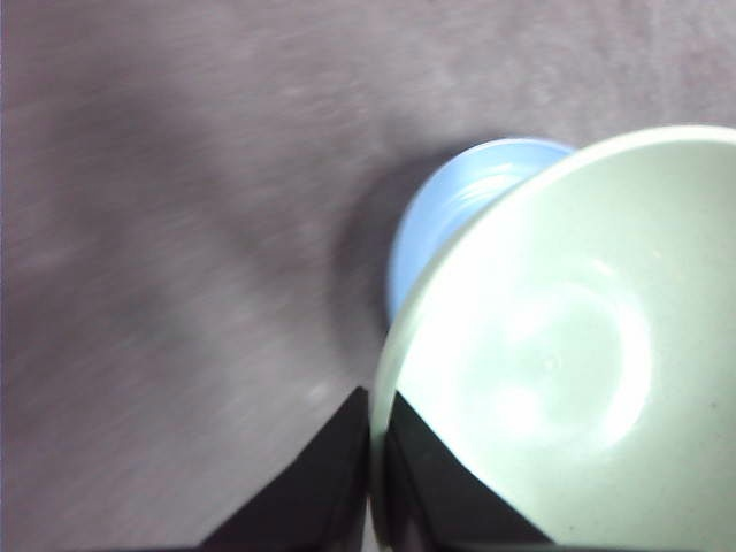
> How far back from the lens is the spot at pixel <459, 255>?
9.8 centimetres
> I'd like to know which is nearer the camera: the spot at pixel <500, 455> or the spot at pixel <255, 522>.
the spot at pixel <255, 522>
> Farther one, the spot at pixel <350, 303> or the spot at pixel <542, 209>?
the spot at pixel <350, 303>
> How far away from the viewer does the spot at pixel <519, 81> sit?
36.8 centimetres
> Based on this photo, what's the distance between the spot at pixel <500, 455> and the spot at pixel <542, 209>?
7.2 centimetres
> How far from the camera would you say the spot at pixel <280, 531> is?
6.9 centimetres
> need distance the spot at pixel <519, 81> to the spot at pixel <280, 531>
36.3 centimetres
